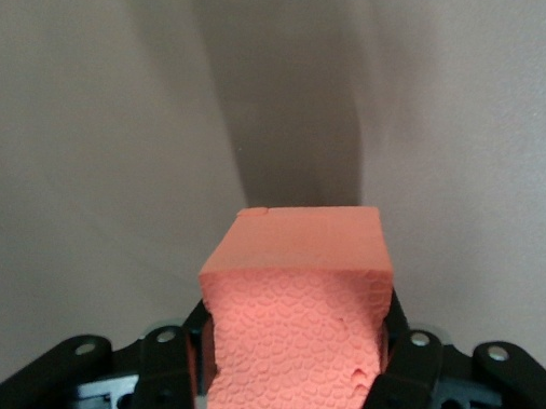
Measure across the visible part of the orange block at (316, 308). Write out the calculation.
Real size ~ 5.6 cm
Opposite edges: (207, 308), (387, 308)
Size in pixels = 387 - 207 = 180 px
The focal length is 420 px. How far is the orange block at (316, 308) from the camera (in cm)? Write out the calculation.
Distance = focal length * real size / size in pixels = 420 * 5.6 / 180 = 13.1 cm
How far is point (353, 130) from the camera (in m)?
0.207
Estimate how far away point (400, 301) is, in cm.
23.9
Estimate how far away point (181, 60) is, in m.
0.218
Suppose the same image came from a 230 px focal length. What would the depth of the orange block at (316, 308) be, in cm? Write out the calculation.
Distance = focal length * real size / size in pixels = 230 * 5.6 / 180 = 7.2 cm
